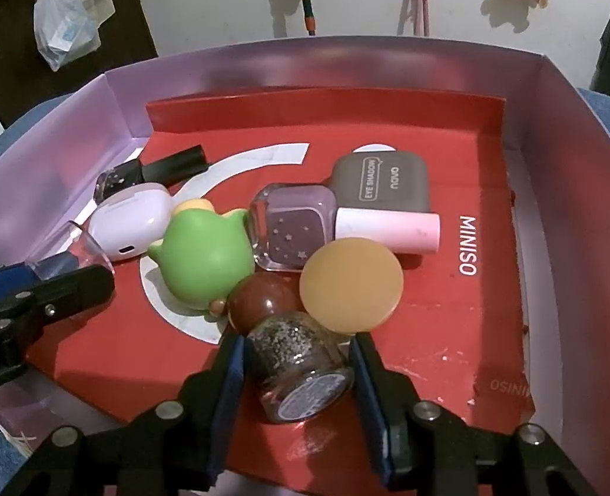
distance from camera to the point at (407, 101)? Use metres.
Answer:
0.196 m
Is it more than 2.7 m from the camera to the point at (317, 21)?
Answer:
no
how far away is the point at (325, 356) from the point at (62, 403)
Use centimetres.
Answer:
12.2 cm
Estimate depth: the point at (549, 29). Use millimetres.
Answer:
898 mm
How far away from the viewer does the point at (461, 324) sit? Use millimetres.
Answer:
127 mm
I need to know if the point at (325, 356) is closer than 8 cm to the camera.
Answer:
no
